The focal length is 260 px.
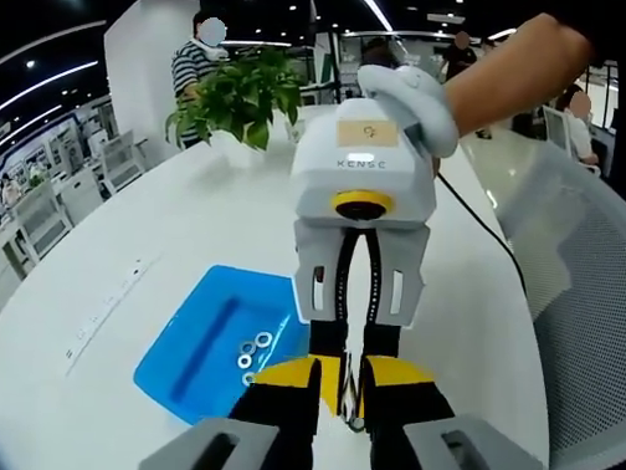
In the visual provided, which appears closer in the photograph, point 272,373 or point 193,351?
point 272,373

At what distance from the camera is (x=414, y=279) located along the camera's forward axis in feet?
0.485

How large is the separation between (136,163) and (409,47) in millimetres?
5501

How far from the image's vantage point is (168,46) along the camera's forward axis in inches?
87.44

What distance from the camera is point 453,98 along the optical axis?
17.5 cm

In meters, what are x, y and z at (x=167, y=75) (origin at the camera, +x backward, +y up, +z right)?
(-2.382, 1.914, -1.822)

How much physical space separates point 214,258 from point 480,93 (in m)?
0.404

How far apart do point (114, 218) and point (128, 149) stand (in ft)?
7.255

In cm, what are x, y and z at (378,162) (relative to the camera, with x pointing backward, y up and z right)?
(-9.6, 2.8, 2.5)

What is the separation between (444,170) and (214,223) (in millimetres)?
528

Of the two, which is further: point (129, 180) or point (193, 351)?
point (129, 180)

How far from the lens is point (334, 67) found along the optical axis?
67.49 inches

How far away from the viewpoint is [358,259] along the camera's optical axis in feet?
1.147

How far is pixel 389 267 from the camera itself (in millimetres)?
151

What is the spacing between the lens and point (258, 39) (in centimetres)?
400.4

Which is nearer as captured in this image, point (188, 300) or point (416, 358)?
point (416, 358)

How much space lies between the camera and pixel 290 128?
785 millimetres
